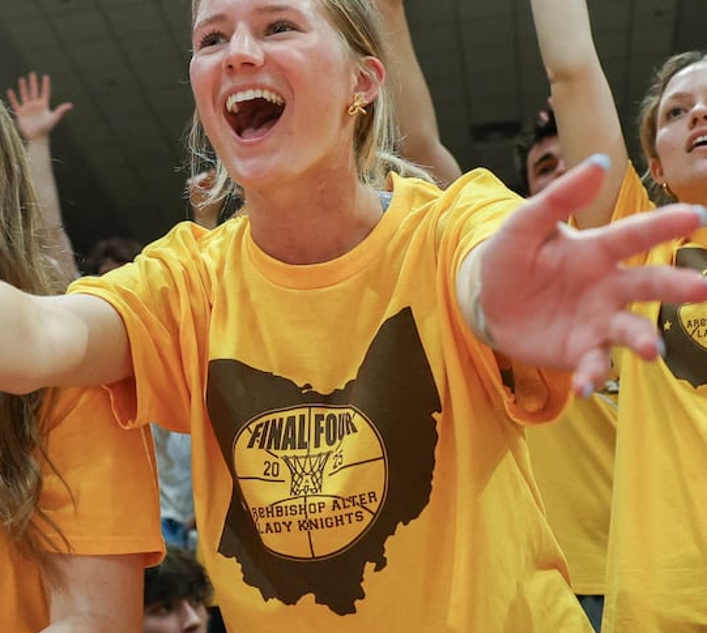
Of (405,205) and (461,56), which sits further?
(461,56)

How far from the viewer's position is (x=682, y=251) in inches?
84.1

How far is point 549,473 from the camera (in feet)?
8.18

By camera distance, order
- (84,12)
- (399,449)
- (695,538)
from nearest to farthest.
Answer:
(399,449), (695,538), (84,12)

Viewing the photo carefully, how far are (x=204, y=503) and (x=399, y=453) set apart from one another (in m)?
0.24

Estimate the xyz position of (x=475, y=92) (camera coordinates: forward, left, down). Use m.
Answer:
(9.13, -0.81, -1.50)

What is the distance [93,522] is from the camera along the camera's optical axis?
148 centimetres

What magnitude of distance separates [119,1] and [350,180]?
683 centimetres

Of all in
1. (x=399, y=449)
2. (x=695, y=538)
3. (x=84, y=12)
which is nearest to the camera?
(x=399, y=449)

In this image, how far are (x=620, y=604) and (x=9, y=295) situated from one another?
1.01 metres

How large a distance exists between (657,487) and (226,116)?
847mm

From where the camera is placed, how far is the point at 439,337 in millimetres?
1376

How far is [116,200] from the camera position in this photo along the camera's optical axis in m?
10.4

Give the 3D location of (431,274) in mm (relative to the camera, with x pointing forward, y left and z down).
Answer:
(1411, -81, -43)

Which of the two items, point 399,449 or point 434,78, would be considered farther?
point 434,78

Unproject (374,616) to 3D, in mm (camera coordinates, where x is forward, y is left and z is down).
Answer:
(1343, -20, 299)

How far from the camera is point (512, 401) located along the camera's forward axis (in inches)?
53.5

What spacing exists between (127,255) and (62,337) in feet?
9.81

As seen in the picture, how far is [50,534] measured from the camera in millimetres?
1481

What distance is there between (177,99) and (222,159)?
7655 millimetres

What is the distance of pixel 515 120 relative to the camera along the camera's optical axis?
30.8 feet

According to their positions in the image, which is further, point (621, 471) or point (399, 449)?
point (621, 471)

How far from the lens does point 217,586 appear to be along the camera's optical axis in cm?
143
